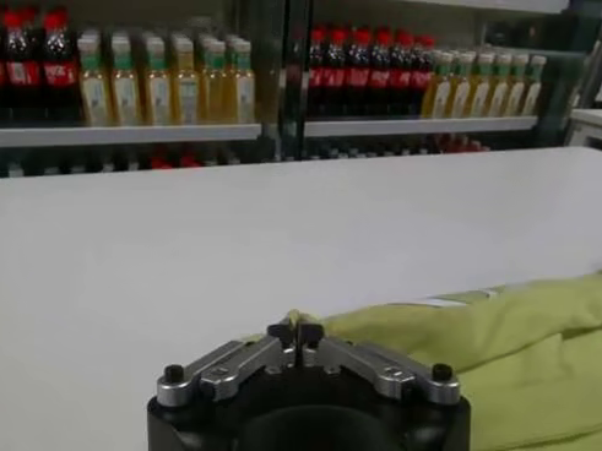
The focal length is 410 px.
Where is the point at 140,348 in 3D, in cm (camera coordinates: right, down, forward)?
(-10.5, 8.1, 25.5)

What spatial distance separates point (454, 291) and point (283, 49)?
0.76 meters

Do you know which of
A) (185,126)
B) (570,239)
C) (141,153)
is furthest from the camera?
(141,153)

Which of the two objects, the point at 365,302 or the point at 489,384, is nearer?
the point at 489,384

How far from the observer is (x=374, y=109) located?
1.22m

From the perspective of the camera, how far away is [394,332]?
0.934 feet

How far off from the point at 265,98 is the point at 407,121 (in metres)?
0.46

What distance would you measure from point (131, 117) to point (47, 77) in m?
0.19

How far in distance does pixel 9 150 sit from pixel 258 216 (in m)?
0.95

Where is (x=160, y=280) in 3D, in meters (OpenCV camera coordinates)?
(-0.115, 0.044, 0.321)

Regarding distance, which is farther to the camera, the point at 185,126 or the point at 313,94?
the point at 313,94

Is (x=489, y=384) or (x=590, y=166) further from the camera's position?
(x=590, y=166)

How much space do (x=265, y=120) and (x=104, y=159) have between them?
1.626 ft

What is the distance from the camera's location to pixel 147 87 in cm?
94.9

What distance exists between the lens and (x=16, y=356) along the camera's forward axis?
9.32 inches

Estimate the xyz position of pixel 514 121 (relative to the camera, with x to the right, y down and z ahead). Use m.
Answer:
(0.705, -0.343, 1.399)

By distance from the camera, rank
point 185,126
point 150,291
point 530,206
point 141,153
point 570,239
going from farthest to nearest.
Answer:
1. point 141,153
2. point 185,126
3. point 530,206
4. point 570,239
5. point 150,291

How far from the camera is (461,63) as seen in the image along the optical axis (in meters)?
1.26

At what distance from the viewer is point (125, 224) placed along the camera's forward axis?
0.39 meters

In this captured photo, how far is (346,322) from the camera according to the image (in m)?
0.29

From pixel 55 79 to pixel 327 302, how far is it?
0.88 metres

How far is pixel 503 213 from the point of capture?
512 mm

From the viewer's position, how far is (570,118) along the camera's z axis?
1.33 metres
